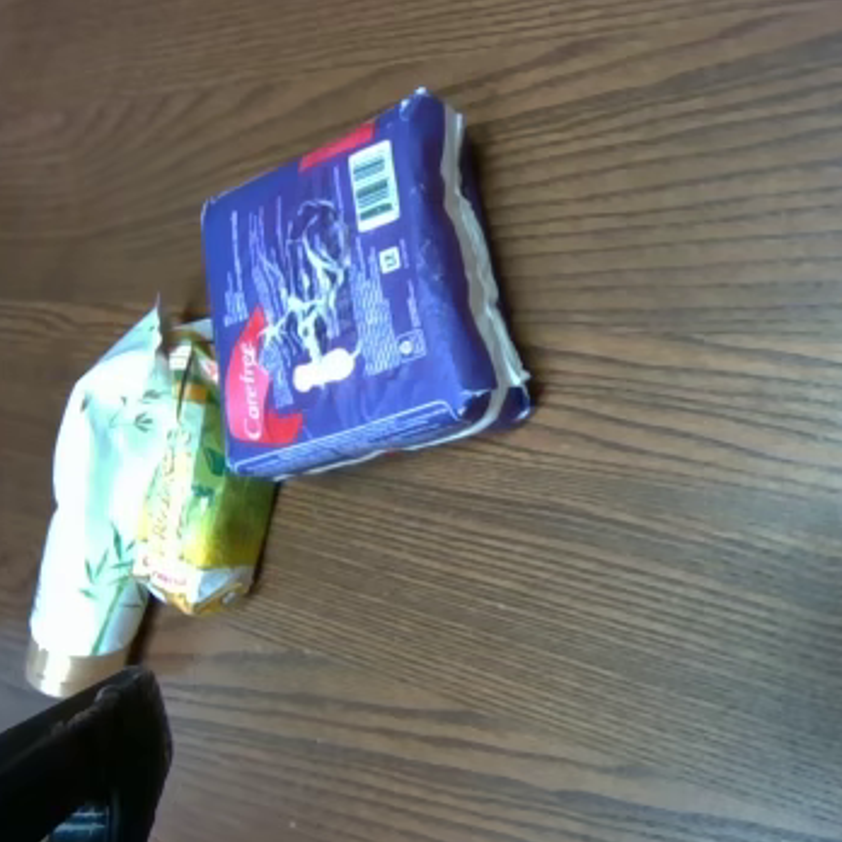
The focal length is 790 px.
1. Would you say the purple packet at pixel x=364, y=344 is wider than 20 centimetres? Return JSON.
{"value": false}
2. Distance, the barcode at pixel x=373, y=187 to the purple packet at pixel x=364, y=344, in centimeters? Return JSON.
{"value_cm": 6.0}
